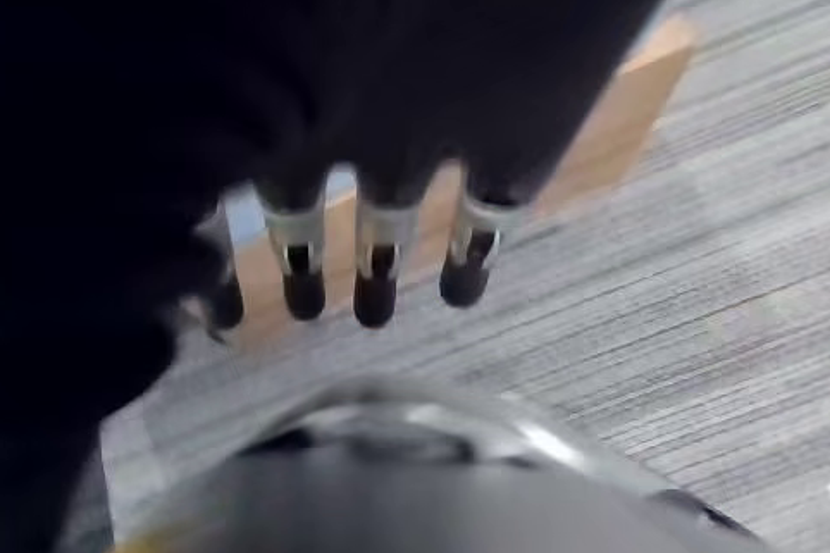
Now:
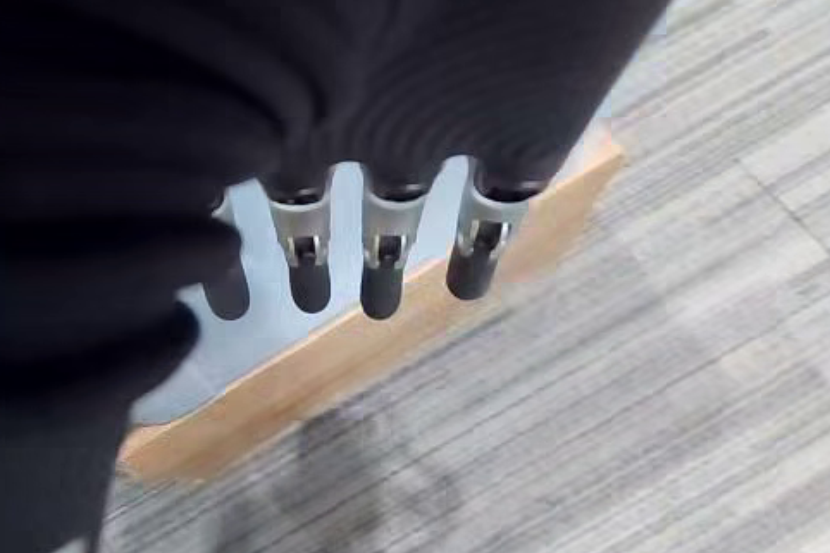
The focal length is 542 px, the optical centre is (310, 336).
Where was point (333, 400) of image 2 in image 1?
hidden
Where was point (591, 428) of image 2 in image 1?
[622, 345]
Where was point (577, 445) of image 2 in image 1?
[605, 360]
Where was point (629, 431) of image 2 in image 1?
[660, 353]
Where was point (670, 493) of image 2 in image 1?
[692, 416]
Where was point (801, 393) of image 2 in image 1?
out of view
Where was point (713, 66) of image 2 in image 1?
[810, 11]
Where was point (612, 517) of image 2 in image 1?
[627, 431]
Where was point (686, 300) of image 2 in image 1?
[743, 235]
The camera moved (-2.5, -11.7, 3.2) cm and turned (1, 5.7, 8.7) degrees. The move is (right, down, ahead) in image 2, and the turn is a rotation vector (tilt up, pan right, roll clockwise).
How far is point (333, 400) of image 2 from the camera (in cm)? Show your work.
In image 1: hidden, so can't triangulate
Depth by eye ≈ 59.0 cm
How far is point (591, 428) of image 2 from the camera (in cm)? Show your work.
In image 1: (622, 345)
Lens distortion: small
Corrected for the turn = (622, 345) rotated by (-1, -5.7, -8.7) degrees = (553, 313)
Shift in y = 313 - 428 = -115 px
Pixels from centre = 313 - 336 = -23 px
Depth = (focal length · move down - pixels from centre · move ahead) / shift = (542 · (-11.7) - (-23) · 3.2) / (-115) = (-6341.4 - (-73.6)) / (-115) = -6267.8 / (-115) = 54.5 cm
